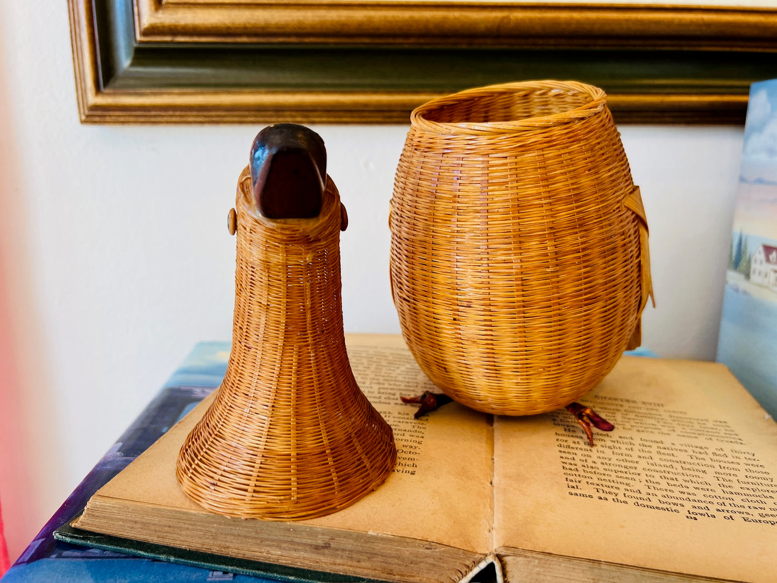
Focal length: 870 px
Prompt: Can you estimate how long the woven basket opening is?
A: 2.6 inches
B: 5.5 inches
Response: A

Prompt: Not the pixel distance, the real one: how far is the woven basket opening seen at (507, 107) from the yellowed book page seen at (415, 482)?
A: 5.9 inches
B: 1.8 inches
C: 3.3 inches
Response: A

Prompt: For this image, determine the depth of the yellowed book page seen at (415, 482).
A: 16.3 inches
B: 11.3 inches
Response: B

